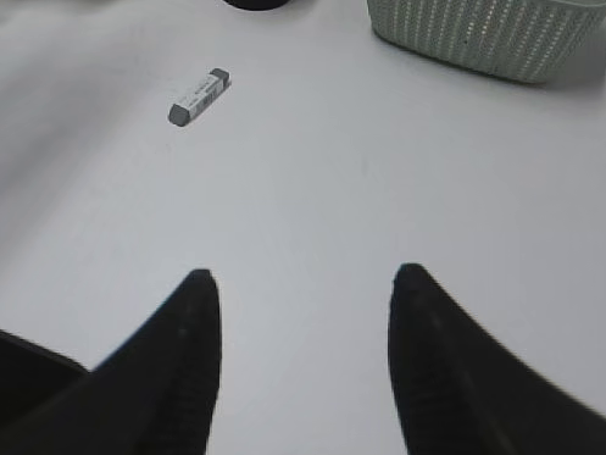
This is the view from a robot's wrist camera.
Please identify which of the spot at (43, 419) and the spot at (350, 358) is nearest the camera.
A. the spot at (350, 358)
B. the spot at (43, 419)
B.

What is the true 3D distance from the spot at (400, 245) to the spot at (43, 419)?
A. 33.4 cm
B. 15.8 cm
A.

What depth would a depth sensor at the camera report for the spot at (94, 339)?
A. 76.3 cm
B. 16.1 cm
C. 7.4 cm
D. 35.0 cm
D.

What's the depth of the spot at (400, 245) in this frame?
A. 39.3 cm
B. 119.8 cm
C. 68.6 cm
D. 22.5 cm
A.

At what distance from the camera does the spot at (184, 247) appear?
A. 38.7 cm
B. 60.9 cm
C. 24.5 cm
A.

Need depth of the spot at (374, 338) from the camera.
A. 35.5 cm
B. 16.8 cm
A.

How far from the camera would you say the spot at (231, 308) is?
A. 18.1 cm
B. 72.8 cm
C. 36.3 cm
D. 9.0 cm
C.

